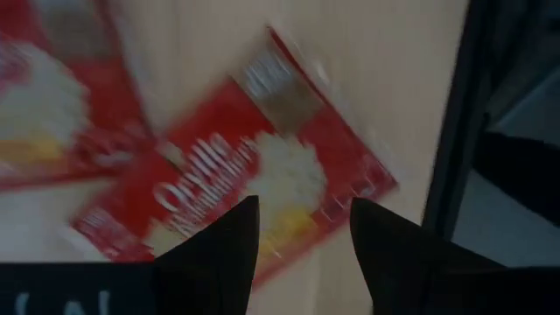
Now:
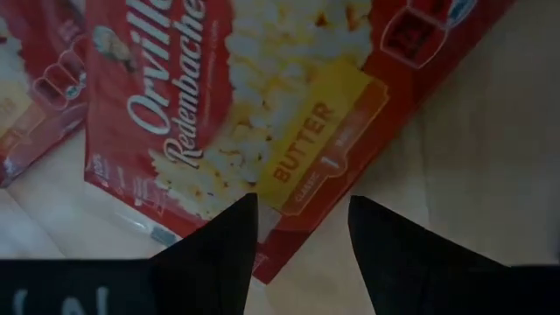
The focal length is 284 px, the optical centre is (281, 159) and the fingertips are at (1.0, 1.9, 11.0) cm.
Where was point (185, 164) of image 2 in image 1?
[180, 233]
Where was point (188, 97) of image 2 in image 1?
[208, 198]
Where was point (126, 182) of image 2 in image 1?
[113, 235]
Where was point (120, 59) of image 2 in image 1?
[172, 163]
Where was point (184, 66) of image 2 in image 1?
[215, 182]
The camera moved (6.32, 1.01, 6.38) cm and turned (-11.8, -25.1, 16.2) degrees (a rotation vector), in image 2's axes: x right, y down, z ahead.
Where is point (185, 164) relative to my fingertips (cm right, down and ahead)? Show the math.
Match in image 1: (180, 233)
Lens distortion: small
Corrected for the turn = (180, 233) rotated by (11.8, 25.1, -16.2) degrees = (323, 177)
Shift in x = 323 − 185 = 138 px
Pixels from centre = 323 − 281 = 42 px
Depth = (focal length × move right − pixels from centre × move ahead) / shift = (284 × 6.32 − 42 × 6.38) / 138 = (1794.88 − 267.96) / 138 = 1526.92 / 138 = 11.1 cm
Right of the camera = (x − centre x) × depth / focal length = (185 − 281) × 11.1 / 284 = -3.8 cm
Down from the camera = (y − centre y) × depth / focal length = (164 − 159) × 11.1 / 284 = 0.2 cm
Offset = (right, down, depth) − fingertips = (-3.8, 0.2, 11.1) − (1.0, 1.9, 11.0) = (-4.8, -1.7, 0.1) cm
Is that point where the fingertips would close? maybe
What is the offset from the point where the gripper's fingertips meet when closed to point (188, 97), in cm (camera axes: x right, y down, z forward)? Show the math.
Match in image 1: (208, 198)
Lens distortion: small
Corrected for the turn = (208, 198) rotated by (11.8, 25.1, -16.2) degrees = (339, 140)
Shift in x = 339 − 188 = 151 px
Pixels from centre = 339 − 281 = 58 px
Depth = (focal length × move right − pixels from centre × move ahead) / shift = (284 × 6.32 − 58 × 6.38) / 151 = (1794.88 − 370.04) / 151 = 1424.84 / 151 = 9.4 cm
Right of the camera = (x − centre x) × depth / focal length = (188 − 281) × 9.4 / 284 = -3.1 cm
Down from the camera = (y − centre y) × depth / focal length = (97 − 159) × 9.4 / 284 = -2.1 cm
Offset = (right, down, depth) − fingertips = (-3.1, -2.1, 9.4) − (1.0, 1.9, 11.0) = (-4.1, -4.0, -1.6) cm
Is that point where the fingertips would close? no
